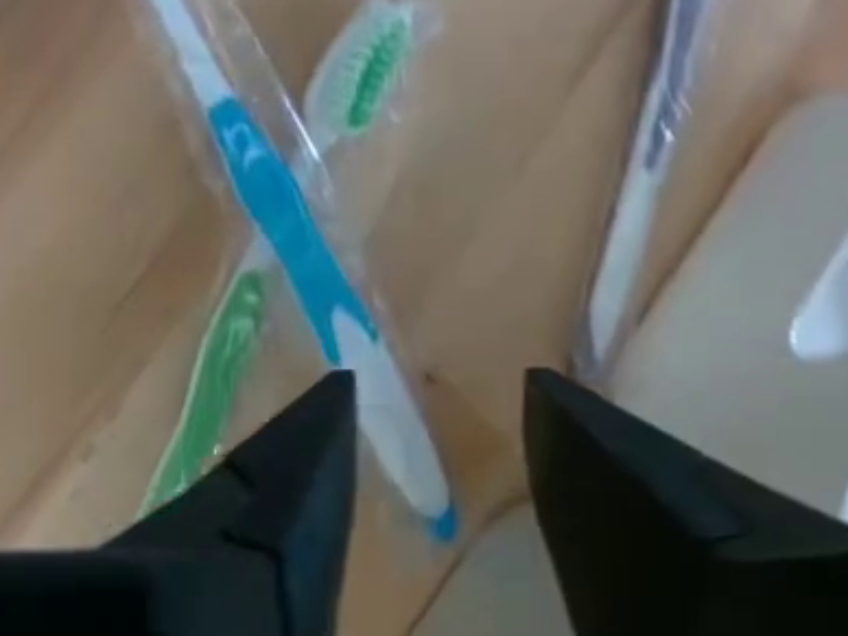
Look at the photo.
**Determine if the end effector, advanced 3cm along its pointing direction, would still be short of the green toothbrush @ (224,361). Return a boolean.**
true

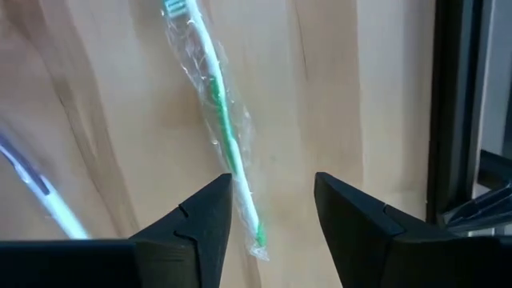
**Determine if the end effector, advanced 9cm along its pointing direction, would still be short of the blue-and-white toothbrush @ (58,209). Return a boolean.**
false

